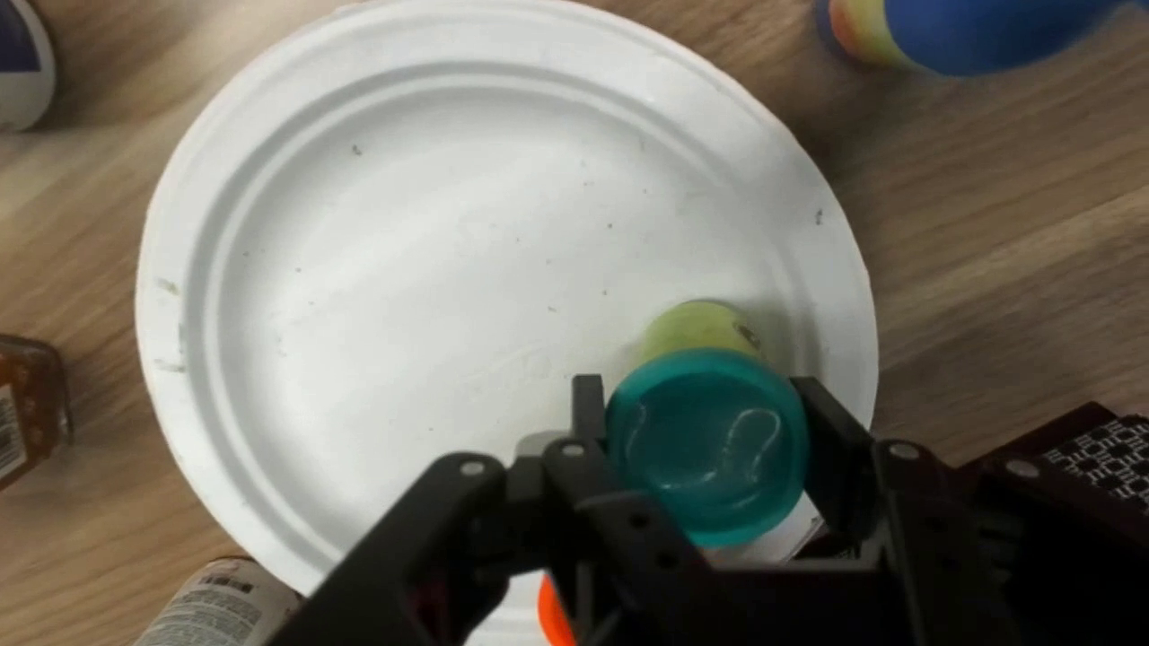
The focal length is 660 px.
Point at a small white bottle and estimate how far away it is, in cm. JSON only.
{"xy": [25, 48], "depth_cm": 17.7}
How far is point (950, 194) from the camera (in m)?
0.184
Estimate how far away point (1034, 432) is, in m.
0.209
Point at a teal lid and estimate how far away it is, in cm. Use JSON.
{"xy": [707, 442], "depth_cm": 15.8}
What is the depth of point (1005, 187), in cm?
18.2
